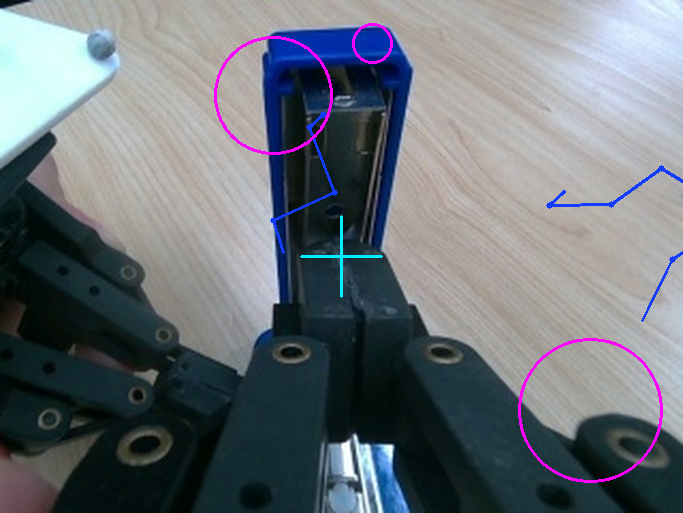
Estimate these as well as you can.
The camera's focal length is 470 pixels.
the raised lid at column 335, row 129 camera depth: 8.6 centimeters
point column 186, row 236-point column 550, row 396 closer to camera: Point column 550, row 396
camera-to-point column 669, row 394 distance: 19.0 centimeters
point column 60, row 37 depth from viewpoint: 8.8 centimeters
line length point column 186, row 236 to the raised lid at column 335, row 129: 15.3 centimeters
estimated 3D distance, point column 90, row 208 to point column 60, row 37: 15.5 centimeters
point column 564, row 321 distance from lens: 20.5 centimeters
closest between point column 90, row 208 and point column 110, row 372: Point column 110, row 372
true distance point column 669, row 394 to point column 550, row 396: 4.6 centimeters
